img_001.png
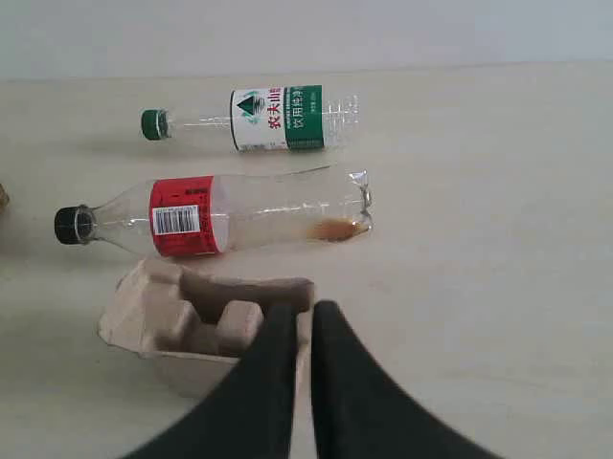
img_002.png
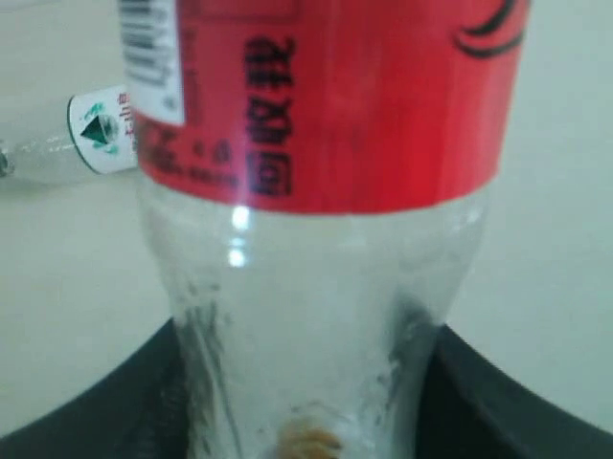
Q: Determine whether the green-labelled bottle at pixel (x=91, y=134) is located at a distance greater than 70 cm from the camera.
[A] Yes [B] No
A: [B]
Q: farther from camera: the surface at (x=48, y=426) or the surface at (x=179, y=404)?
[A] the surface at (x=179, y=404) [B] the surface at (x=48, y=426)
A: [A]
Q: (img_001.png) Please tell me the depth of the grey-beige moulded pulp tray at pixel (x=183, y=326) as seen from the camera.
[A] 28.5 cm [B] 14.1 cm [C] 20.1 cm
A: [A]
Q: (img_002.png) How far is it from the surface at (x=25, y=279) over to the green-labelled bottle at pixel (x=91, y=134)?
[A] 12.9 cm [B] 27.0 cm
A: [A]
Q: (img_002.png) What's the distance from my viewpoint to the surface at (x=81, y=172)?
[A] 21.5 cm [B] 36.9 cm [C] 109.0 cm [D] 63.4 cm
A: [B]
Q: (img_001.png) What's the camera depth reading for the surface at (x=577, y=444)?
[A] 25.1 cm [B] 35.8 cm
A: [A]
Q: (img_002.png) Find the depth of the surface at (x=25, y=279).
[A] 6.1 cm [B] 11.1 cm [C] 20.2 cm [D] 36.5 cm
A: [D]
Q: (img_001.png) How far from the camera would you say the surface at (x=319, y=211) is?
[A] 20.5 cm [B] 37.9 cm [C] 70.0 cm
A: [B]
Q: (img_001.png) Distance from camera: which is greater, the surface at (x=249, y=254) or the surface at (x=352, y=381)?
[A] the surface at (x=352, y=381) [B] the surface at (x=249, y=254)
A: [B]
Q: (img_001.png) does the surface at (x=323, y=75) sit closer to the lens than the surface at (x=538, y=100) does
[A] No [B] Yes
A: [A]
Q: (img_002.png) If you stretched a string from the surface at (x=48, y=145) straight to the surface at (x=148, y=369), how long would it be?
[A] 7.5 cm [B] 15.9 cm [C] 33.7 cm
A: [C]
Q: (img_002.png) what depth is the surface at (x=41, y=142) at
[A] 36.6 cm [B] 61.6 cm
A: [A]
